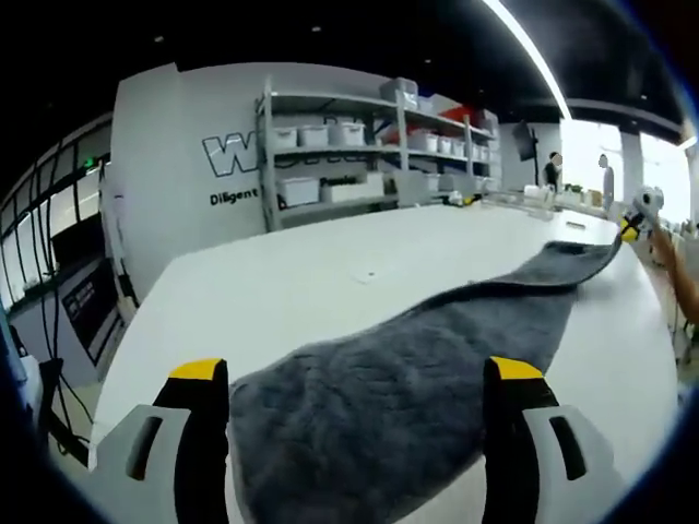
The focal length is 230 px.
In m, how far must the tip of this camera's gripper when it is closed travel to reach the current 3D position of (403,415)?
0.08

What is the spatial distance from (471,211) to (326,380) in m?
1.15

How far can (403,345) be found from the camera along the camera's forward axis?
9.07 inches

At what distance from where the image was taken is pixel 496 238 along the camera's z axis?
59.4cm

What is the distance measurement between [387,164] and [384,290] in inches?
122.10

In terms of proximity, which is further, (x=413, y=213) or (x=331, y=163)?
(x=331, y=163)

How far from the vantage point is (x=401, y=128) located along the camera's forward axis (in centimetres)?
230.9

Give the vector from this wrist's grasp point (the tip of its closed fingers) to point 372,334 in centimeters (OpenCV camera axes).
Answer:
(2.4, 3.3, 12.9)

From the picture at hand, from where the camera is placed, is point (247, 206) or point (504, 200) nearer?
point (504, 200)

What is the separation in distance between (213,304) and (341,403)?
0.31m

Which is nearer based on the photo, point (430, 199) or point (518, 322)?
point (518, 322)

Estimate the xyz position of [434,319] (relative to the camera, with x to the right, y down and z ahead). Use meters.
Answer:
(0.098, 0.072, 0.269)

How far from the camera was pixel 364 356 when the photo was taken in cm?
22.0

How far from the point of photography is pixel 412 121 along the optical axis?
2.95 metres

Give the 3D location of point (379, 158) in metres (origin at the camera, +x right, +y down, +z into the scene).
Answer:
(0.347, -1.412, 2.986)

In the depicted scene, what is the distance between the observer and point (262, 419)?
0.14 m

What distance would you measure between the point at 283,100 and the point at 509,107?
16.233ft

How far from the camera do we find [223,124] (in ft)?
6.16

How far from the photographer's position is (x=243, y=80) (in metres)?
1.81

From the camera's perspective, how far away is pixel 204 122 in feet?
5.73

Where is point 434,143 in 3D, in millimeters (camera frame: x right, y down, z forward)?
(1095, -1613, 2770)

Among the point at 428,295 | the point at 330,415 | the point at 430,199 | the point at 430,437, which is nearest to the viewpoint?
the point at 430,437

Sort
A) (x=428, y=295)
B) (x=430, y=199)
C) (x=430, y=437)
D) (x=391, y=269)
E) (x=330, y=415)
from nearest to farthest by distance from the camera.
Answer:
(x=430, y=437)
(x=330, y=415)
(x=428, y=295)
(x=391, y=269)
(x=430, y=199)

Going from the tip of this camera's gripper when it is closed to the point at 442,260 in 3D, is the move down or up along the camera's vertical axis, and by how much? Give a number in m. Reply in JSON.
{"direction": "up", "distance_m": 0.052}

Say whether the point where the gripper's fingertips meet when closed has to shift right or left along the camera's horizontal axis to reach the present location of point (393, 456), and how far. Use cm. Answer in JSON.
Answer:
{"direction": "right", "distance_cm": 2.9}

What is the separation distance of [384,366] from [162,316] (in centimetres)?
39.2

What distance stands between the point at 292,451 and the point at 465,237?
0.65 m
